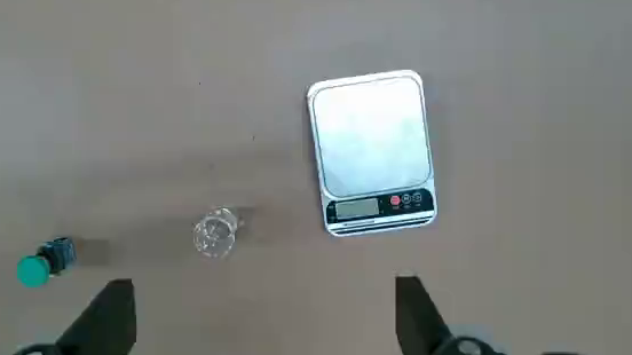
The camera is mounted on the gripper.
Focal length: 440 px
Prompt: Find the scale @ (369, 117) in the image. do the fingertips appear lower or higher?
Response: Lower

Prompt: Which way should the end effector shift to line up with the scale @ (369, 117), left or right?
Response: Right

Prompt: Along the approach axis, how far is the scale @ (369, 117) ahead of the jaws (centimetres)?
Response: Approximately 40.8 cm

